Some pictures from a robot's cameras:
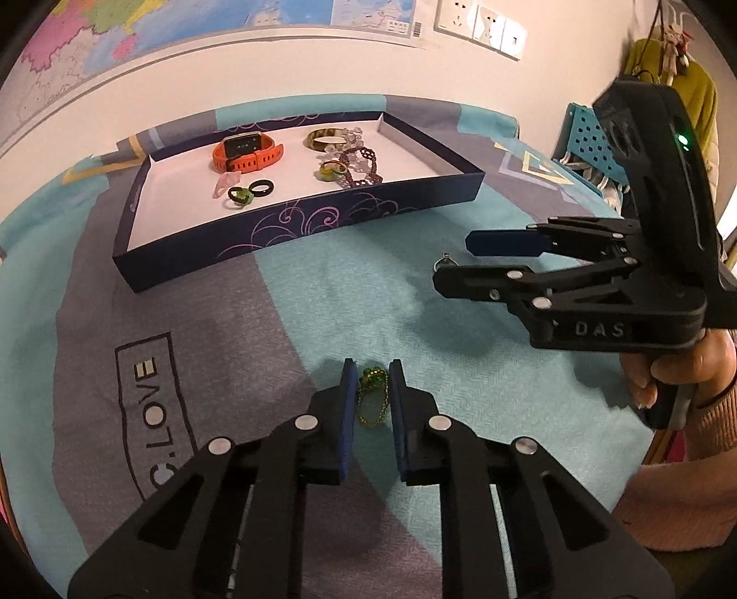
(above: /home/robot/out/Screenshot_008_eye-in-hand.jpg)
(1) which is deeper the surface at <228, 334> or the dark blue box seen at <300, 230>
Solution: the dark blue box seen at <300, 230>
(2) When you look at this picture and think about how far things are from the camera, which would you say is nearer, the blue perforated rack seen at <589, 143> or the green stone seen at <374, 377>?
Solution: the green stone
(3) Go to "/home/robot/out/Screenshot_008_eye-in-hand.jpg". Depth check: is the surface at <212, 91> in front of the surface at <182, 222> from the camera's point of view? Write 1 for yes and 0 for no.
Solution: 0
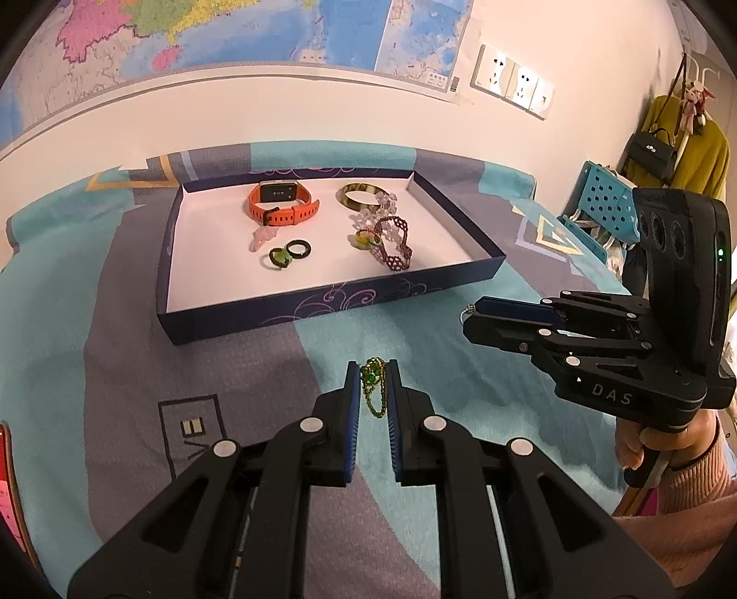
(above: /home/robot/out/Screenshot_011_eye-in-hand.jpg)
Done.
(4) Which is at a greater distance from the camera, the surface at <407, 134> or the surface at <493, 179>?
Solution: the surface at <493, 179>
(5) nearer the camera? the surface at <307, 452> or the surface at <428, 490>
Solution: the surface at <307, 452>
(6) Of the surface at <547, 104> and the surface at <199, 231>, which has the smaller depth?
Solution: the surface at <199, 231>
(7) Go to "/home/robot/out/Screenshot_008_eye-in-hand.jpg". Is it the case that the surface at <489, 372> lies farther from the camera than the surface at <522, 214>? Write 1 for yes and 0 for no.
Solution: 0
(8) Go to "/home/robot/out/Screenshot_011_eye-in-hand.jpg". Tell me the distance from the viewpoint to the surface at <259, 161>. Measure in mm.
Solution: 315mm
